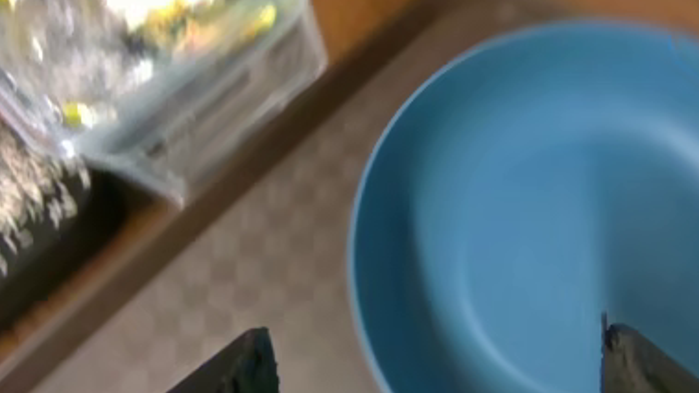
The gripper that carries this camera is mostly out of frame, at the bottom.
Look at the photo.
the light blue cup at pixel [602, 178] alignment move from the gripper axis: Right: 8.3 cm, down: 5.7 cm.
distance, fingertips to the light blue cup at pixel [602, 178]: 21.1 cm.
